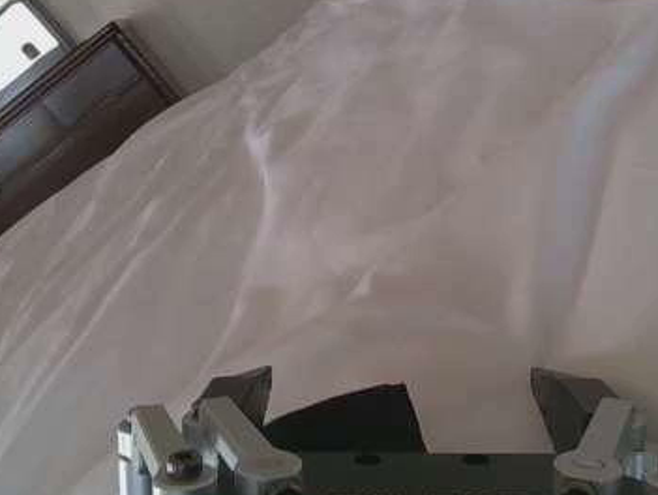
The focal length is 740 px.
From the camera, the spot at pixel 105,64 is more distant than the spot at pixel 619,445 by 257.0 cm.
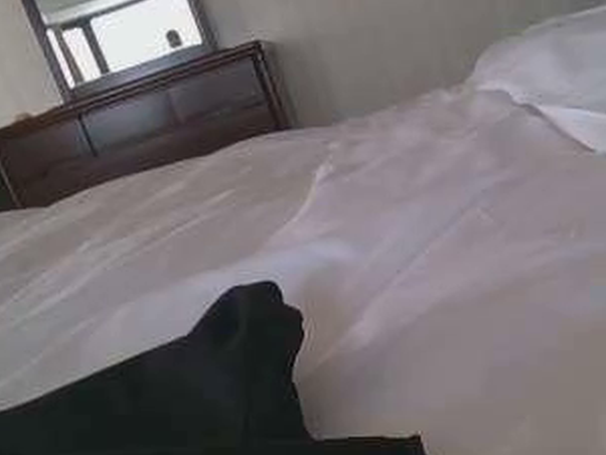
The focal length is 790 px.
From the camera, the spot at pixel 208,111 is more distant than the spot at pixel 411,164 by 241.1 cm.
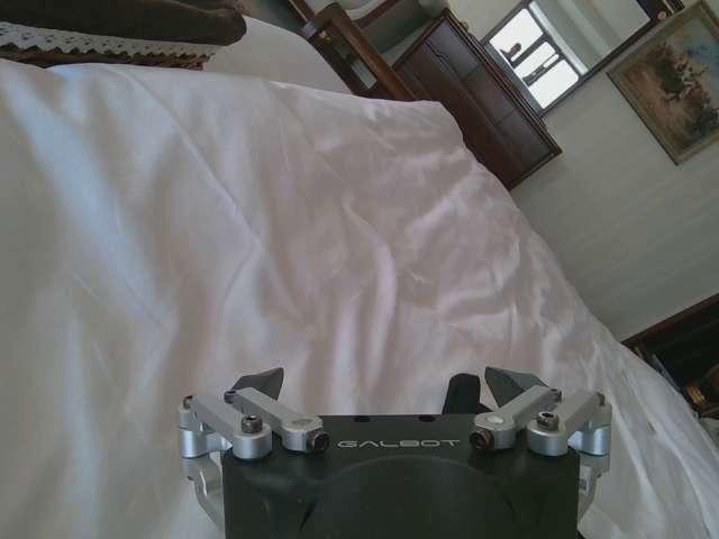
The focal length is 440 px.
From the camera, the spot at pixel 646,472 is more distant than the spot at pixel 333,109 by 18.2 cm.
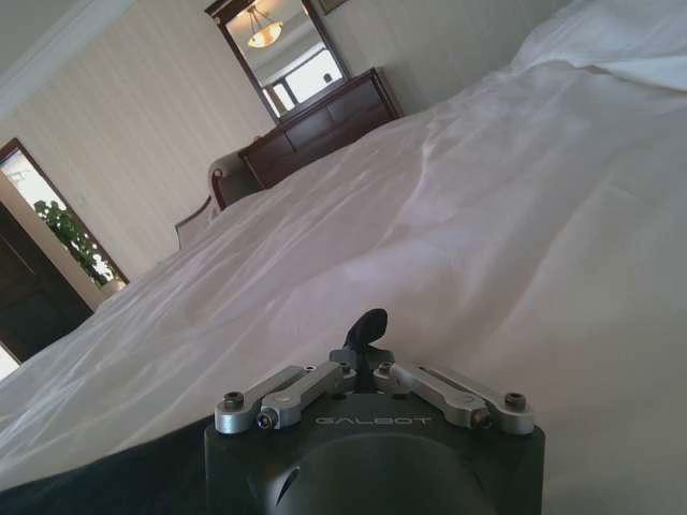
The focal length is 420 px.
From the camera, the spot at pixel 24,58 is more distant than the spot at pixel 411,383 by 318.9 cm.
